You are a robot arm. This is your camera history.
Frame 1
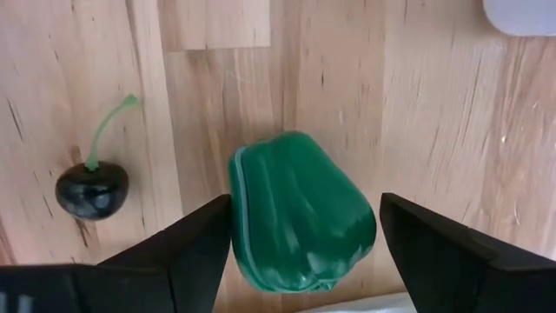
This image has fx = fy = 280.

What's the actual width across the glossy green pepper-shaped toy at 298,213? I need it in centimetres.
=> 4.7cm.
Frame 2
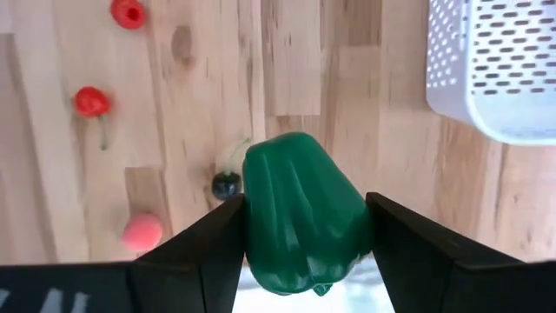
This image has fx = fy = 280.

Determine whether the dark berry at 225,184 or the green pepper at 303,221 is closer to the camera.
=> The green pepper.
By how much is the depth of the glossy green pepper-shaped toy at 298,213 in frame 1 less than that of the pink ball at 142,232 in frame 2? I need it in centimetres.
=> 15.0cm.
